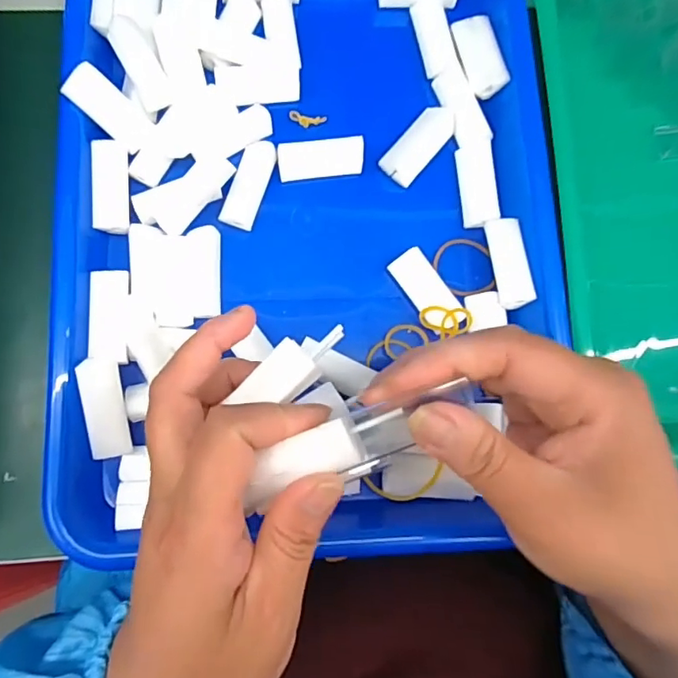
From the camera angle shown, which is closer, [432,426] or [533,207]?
[432,426]

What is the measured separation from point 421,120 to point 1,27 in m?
0.240

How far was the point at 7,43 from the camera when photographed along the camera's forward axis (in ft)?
0.895

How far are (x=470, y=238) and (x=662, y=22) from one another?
16.9 centimetres

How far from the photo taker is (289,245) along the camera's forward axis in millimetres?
282

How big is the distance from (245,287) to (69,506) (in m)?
0.132

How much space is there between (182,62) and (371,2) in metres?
0.121

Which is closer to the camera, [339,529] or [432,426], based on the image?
[432,426]

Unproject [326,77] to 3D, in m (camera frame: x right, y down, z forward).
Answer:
(-0.007, -0.151, 0.298)

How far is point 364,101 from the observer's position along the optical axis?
298 millimetres

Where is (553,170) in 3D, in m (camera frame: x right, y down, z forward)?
(0.111, -0.089, 0.285)

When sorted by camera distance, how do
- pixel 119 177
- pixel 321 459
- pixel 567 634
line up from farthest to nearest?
1. pixel 567 634
2. pixel 119 177
3. pixel 321 459

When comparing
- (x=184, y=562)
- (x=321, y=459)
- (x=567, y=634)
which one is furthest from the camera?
(x=567, y=634)

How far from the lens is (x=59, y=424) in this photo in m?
0.230

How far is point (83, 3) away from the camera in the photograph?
0.258 meters

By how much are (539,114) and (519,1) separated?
2.73 inches

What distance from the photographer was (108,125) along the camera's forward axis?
10.11 inches

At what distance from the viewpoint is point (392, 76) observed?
303 mm

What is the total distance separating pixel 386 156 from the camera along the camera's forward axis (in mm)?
293

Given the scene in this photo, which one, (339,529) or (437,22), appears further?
(437,22)

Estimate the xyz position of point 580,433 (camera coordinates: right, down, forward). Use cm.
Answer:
(7.6, 3.0, 17.9)

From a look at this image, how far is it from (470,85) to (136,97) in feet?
0.598

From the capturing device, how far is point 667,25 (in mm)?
311
